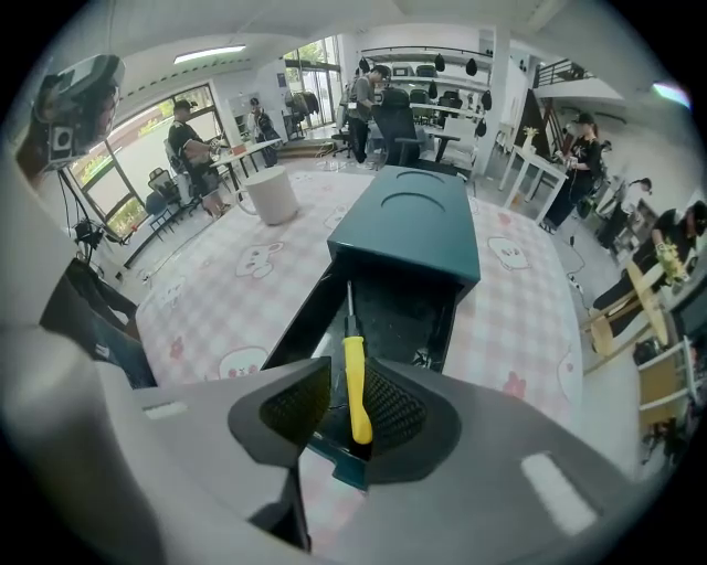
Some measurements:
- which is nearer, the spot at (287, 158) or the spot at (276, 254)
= spot at (276, 254)
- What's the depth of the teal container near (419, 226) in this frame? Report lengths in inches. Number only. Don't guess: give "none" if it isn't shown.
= 6.7
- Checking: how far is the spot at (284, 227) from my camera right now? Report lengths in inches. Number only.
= 12.1
